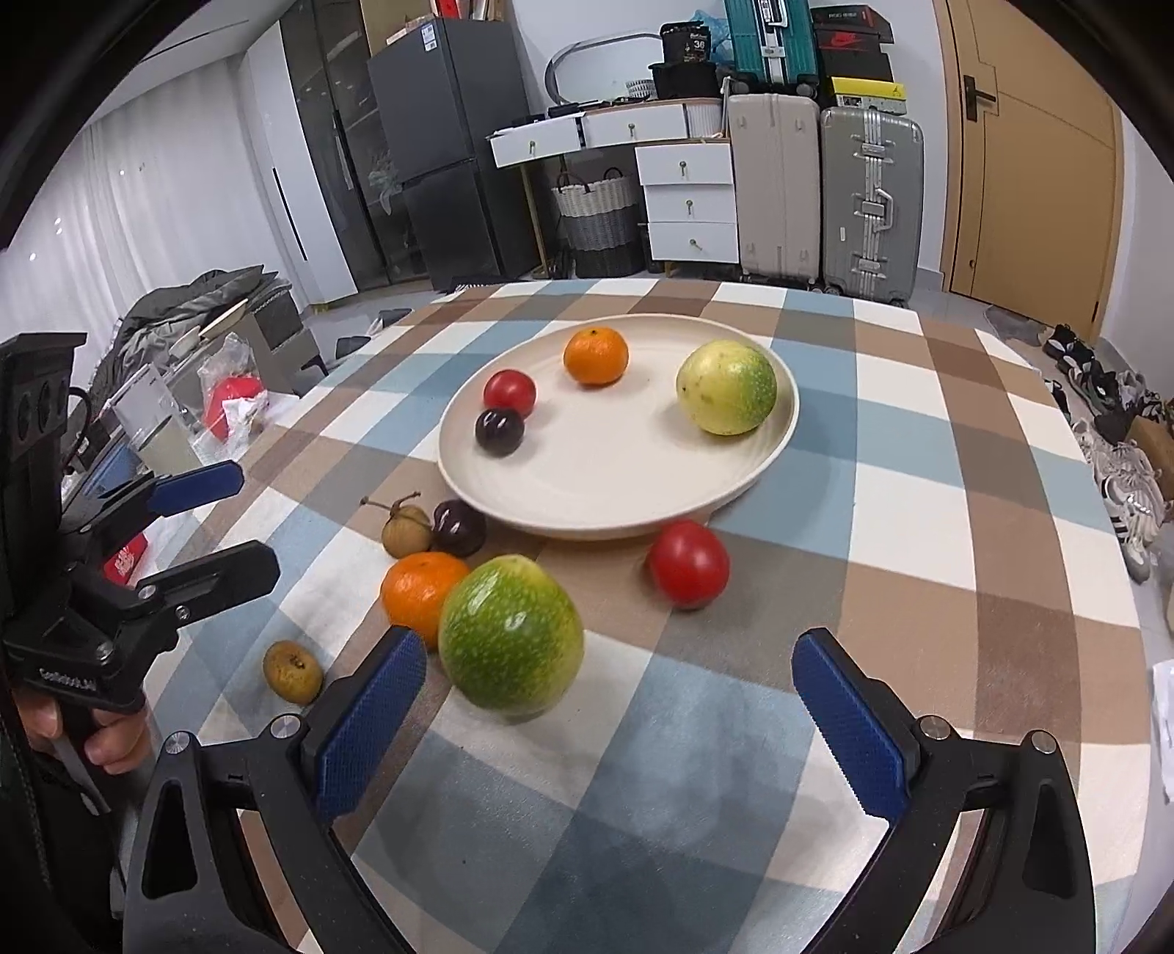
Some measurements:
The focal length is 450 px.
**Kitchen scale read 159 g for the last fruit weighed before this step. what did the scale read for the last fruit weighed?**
159 g

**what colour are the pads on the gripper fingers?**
The gripper pads are blue.

**Quick one: is the red tomato @ x=688, y=562 under 0.7 inches wide? Answer yes or no.**
no

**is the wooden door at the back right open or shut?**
shut

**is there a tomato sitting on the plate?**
Yes, there's a small red tomato on the plate.

